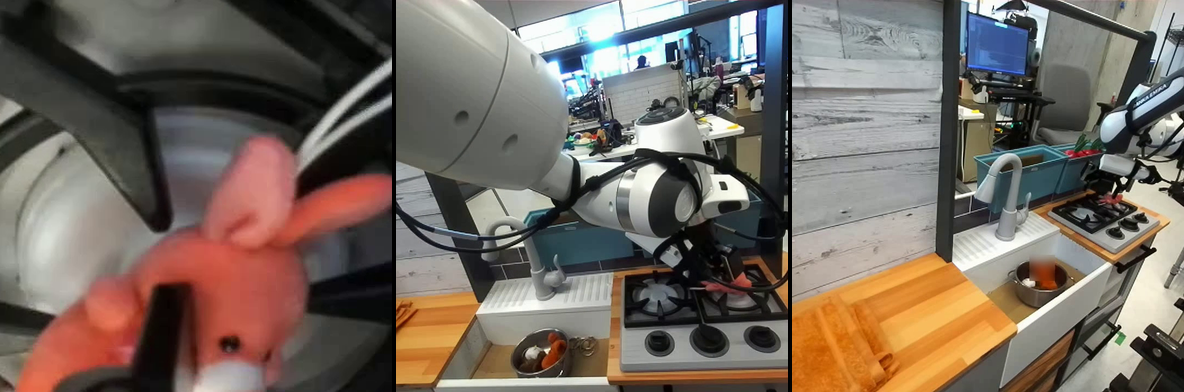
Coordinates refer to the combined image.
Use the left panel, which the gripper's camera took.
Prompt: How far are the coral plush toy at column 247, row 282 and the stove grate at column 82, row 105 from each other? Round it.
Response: It's about 4 centimetres.

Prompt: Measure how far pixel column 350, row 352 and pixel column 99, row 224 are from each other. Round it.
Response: Close to 7 centimetres.

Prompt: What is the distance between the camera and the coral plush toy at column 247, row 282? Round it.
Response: Approximately 15 centimetres.

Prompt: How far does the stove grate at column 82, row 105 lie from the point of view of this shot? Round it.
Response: I'd estimate 15 centimetres.

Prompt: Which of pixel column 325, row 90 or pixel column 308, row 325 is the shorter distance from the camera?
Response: Looks like pixel column 325, row 90.

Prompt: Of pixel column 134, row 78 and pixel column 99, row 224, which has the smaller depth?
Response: Pixel column 134, row 78 is closest.

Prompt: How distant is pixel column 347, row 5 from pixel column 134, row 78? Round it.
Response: The distance is about 4 centimetres.

